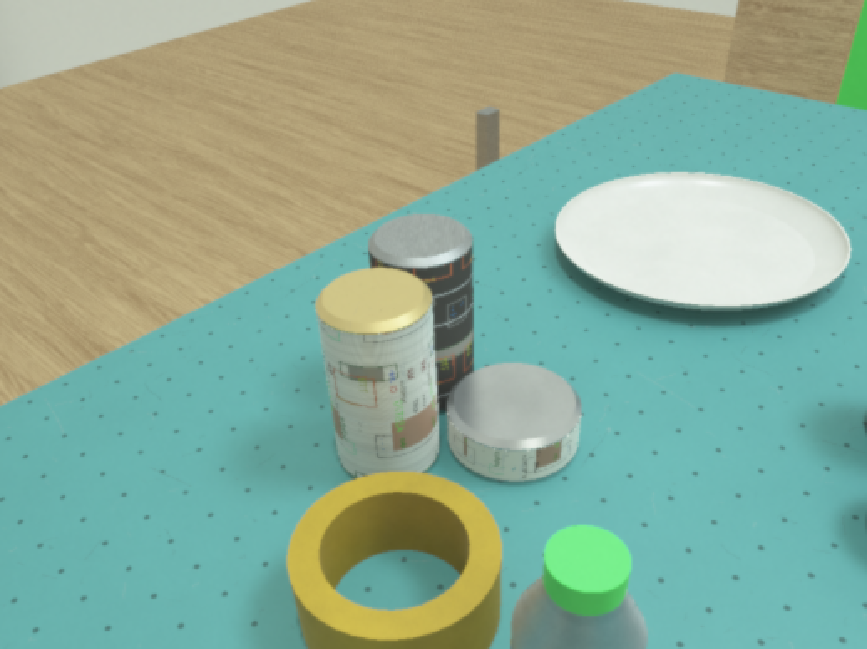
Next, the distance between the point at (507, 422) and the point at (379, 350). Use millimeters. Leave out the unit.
103
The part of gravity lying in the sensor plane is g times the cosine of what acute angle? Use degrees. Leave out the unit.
34
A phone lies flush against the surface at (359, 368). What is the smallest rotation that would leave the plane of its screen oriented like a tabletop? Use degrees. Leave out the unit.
90
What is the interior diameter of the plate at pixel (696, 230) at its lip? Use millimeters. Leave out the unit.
237
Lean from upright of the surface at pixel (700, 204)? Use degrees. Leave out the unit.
88
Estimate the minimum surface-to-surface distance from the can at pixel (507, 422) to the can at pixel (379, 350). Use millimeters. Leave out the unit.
6
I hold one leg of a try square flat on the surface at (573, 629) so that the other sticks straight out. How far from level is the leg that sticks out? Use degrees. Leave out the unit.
25
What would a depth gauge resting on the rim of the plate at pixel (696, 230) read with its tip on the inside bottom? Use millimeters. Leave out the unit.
16
